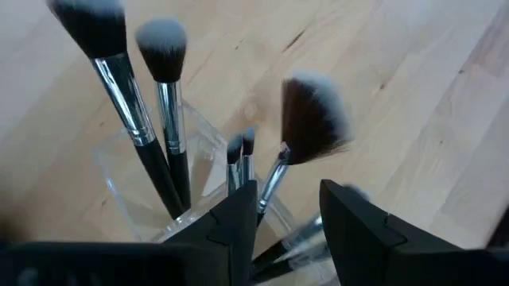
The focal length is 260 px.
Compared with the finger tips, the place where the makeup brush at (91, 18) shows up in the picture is higher.
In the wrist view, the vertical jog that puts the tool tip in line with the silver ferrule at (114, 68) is 49 mm up.
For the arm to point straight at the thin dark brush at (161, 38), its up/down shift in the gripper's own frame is 61 mm up.
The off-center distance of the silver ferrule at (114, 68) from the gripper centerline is 71 mm to the left.
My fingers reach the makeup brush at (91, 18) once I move 70 mm to the left, 67 mm up and 6 mm forward.
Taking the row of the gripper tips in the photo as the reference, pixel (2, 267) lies below it.
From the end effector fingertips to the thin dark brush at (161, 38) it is 82 mm.
